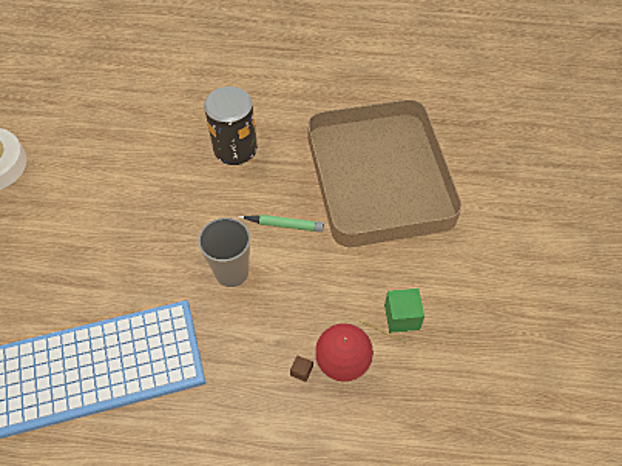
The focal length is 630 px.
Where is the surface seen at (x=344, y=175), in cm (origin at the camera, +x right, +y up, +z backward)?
(5.6, 9.4, -105.0)

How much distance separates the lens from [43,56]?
1210 millimetres

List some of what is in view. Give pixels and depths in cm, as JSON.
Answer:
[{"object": "keyboard", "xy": [28, 384], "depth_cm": 83.9}, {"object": "can", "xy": [232, 125], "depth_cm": 98.4}, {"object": "cube", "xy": [403, 310], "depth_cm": 86.6}, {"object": "cup", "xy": [226, 246], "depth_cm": 93.8}]

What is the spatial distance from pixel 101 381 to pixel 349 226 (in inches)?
16.91

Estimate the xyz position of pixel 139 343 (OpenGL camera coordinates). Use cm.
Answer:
(-23.7, -15.3, -87.1)

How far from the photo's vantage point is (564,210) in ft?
3.323

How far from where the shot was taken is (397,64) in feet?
3.927

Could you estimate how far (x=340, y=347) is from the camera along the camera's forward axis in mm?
808

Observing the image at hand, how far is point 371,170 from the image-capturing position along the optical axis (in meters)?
1.055

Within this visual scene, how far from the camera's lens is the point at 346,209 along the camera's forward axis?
1.012m

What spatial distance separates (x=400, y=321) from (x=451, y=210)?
0.235 meters

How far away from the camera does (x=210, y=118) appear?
983 mm

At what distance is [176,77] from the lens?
117.8 centimetres
